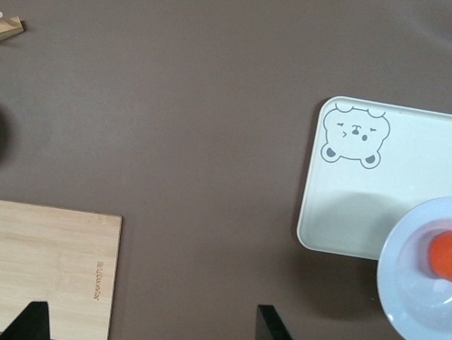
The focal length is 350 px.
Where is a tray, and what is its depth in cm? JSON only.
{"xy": [383, 159], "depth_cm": 59.9}
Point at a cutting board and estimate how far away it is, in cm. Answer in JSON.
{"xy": [32, 253], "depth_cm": 61.7}
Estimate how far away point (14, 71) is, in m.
0.602
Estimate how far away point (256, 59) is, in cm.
59.3
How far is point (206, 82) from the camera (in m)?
0.598
